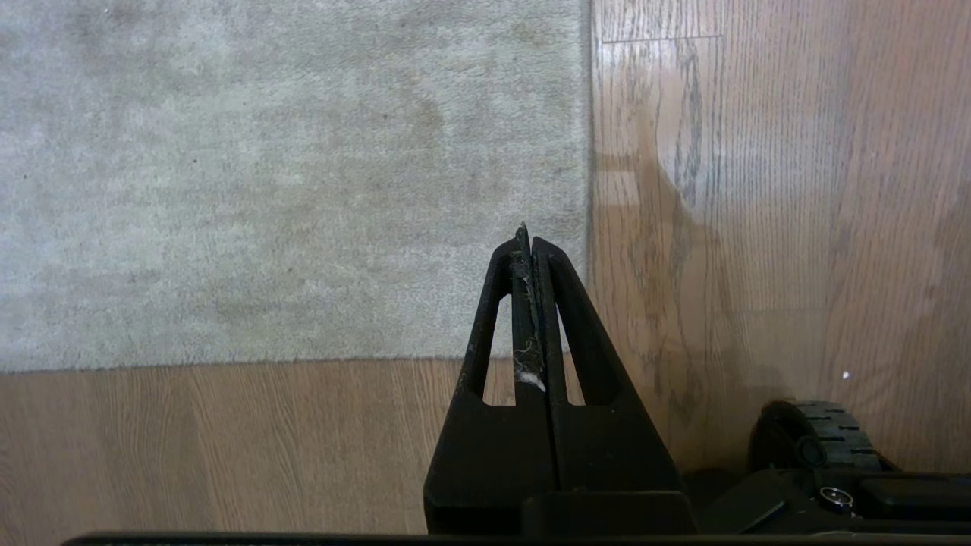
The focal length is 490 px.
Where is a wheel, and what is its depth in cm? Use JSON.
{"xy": [807, 434], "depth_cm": 48.3}
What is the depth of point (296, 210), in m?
0.551
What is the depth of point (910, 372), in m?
0.569
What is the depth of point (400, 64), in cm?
51.5
